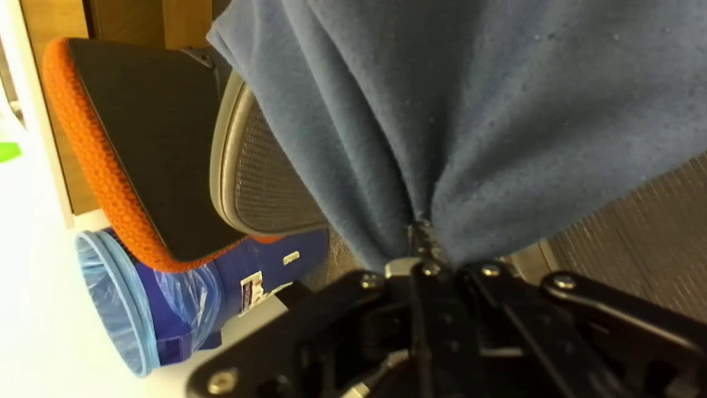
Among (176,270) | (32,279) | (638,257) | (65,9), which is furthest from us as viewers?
(32,279)

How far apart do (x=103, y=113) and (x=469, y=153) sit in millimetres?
729

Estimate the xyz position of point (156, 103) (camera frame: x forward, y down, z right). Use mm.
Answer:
(788, -170, -351)

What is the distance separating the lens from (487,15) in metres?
0.144

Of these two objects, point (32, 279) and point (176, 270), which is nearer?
point (176, 270)

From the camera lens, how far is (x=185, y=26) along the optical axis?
1730 mm

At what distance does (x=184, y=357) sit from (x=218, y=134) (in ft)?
4.148

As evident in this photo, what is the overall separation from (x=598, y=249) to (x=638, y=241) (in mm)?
63

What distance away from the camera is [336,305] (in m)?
0.110

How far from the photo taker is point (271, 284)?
1.680 meters

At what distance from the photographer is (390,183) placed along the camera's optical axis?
16.6 cm

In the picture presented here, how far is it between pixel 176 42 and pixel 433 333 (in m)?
1.901

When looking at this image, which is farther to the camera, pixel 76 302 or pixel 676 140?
pixel 76 302

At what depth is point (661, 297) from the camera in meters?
0.689

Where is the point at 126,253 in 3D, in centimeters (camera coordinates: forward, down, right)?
(134.1, 16.4, -68.5)

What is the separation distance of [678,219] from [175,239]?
2.559 feet

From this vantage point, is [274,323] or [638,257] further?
[638,257]

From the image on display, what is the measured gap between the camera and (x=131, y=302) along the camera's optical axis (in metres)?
1.273

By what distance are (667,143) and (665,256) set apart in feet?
2.193

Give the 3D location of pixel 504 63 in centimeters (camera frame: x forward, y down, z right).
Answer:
(14.1, -4.3, 4.8)

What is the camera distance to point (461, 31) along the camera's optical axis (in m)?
0.148

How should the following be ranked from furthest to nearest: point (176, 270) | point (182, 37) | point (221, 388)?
point (182, 37), point (176, 270), point (221, 388)

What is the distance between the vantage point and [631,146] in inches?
5.11
